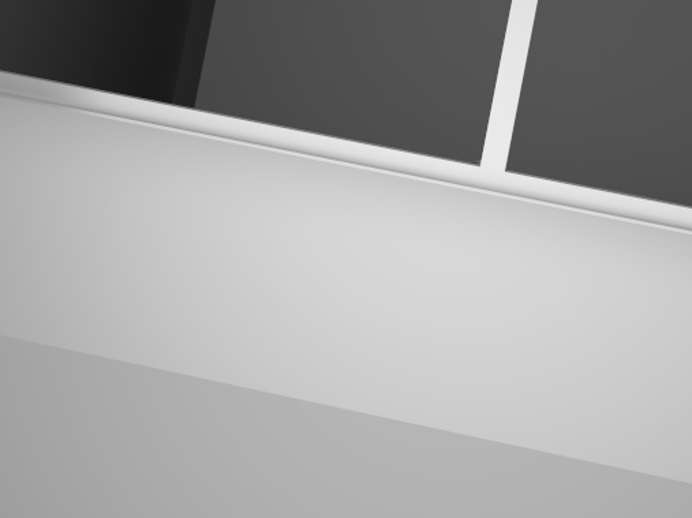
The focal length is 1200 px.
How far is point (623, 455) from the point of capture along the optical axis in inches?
164

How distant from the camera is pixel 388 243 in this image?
13.8 ft

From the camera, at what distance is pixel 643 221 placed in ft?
11.9

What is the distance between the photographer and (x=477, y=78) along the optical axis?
9378mm

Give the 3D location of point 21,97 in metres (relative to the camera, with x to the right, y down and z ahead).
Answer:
(-1.04, -0.52, 3.91)

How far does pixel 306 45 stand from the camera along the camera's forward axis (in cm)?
956

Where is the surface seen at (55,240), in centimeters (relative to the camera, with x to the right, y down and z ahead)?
(-102, -7, 440)

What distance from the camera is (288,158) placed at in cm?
423

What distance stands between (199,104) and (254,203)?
18.5 ft

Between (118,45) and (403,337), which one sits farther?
(118,45)

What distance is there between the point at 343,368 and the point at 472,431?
0.49 m

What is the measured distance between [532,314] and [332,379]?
2.40ft

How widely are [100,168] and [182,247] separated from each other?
406mm

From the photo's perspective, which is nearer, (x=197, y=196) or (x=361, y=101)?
(x=197, y=196)

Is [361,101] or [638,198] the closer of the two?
[638,198]

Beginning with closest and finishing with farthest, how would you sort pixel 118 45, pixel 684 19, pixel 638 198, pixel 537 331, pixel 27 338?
1. pixel 638 198
2. pixel 537 331
3. pixel 27 338
4. pixel 684 19
5. pixel 118 45

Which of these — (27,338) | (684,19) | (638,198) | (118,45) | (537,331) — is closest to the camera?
(638,198)

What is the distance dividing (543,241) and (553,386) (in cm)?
49

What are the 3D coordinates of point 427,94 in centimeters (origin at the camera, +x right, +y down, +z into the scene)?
(64, -129, 945)

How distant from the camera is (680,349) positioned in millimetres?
4101

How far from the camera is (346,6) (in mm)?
9470

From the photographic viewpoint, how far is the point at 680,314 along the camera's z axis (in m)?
4.09

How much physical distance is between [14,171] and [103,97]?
0.60 metres
